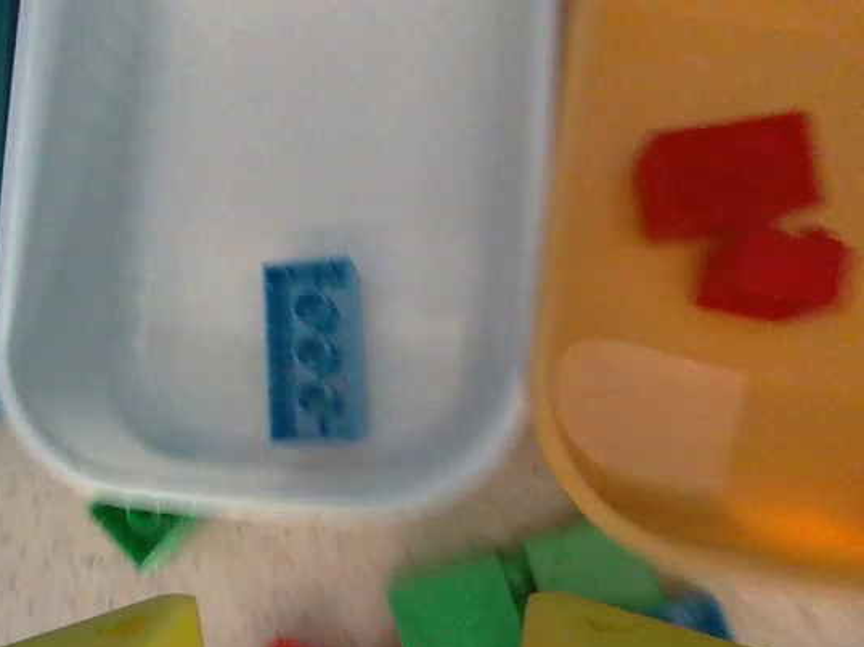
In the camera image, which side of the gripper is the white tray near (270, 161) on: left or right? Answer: Left
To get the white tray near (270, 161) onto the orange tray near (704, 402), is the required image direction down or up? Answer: Down
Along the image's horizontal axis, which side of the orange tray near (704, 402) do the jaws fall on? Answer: Left
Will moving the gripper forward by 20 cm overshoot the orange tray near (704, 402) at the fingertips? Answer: Yes
